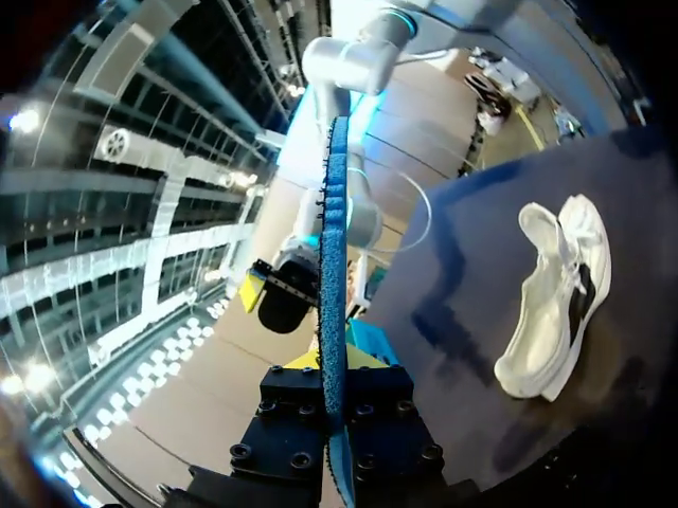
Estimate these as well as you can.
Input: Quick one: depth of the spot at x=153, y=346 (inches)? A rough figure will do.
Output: The spot at x=153, y=346 sits 158 inches from the camera.
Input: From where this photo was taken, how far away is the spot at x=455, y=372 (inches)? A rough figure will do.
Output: In camera coordinates, the spot at x=455, y=372 has a depth of 15 inches.
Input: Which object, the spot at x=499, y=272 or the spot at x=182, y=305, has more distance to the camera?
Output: Between the spot at x=499, y=272 and the spot at x=182, y=305, the object deeper in the scene is the spot at x=182, y=305.
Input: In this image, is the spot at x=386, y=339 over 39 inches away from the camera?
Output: no
